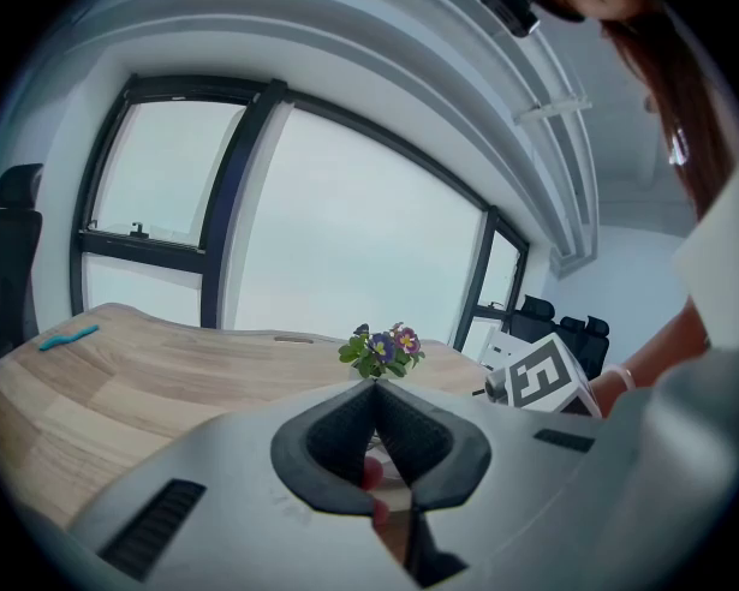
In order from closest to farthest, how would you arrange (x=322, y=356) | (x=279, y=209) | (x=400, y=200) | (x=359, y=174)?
(x=322, y=356) → (x=279, y=209) → (x=359, y=174) → (x=400, y=200)

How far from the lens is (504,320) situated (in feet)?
5.632

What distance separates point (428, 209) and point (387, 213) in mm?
303

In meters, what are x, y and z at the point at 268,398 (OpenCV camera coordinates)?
(-0.181, 0.186, 0.277)

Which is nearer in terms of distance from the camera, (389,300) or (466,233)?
(389,300)

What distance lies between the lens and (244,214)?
0.672 metres

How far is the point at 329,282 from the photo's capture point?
91.3 centimetres

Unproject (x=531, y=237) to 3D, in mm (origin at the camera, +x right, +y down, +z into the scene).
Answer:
(1652, -590, 1433)

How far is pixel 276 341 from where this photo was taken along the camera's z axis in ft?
1.582

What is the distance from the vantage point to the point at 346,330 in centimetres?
101.8

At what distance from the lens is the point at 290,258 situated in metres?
0.807

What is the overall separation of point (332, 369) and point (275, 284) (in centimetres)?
57.0

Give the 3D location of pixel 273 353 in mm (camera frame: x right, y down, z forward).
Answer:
(-245, 150, 420)

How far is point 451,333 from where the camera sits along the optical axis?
4.644ft

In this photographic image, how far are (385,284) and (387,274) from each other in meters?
0.058

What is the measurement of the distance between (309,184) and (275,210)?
0.203 m

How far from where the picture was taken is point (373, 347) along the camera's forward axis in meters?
0.330

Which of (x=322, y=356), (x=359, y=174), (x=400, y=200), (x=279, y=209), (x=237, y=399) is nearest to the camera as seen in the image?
(x=237, y=399)

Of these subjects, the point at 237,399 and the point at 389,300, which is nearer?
the point at 237,399

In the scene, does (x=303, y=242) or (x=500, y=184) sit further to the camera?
(x=500, y=184)

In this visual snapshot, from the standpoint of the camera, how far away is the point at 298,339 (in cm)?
53.8

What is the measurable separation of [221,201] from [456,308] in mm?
1589

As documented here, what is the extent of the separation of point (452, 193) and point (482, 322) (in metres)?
1.159
